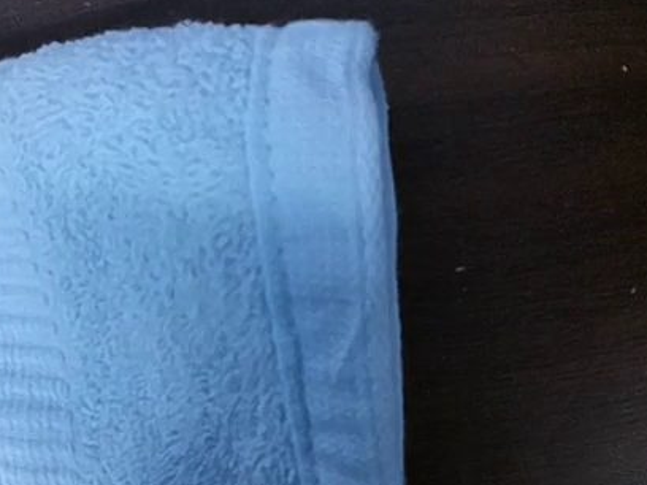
Input: What's the z-distance of point 22,468 from the camera, in mm? Format: JSON
Output: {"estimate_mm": 88}
Input: From this vantage point, how far off is point 593,476, in mm? Format: JSON
Output: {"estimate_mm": 92}
Input: Along the viewing direction, how far away is point 627,103, in mm? Format: JSON
Output: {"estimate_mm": 98}
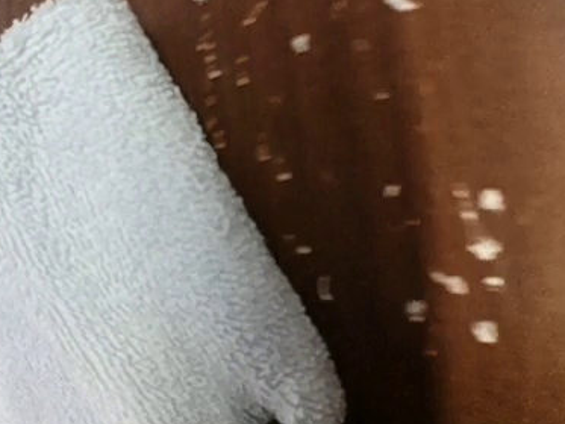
Input: What's the z-distance of point 277,3 from the camera, in mm? Format: JSON
Output: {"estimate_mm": 96}
Input: From this vantage point, how far off is point 349,8, in mm? Format: JSON
Output: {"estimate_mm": 89}
Input: Along the viewing direction, how far away is point 35,241, in mm? Format: JSON
Output: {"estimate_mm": 102}
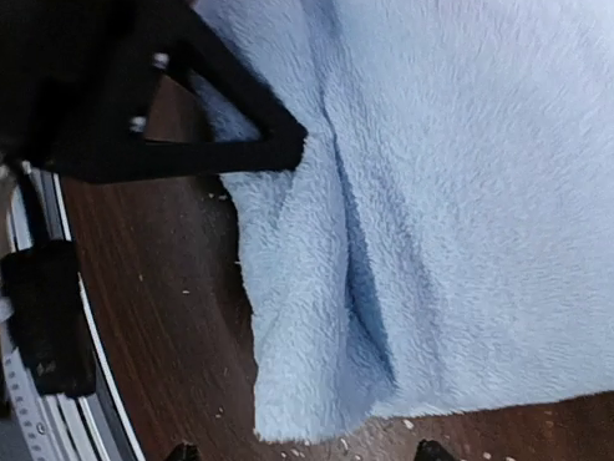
Input: What's the z-distance of point 299,455 from the camera, in mm? Format: JSON
Output: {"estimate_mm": 175}
Input: From this vantage point, how far off is point 255,89, in mm? Format: JSON
Output: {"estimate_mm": 143}
Input: Along the viewing direction, how far away is point 343,75, in mm? Format: JSON
Output: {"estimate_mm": 162}
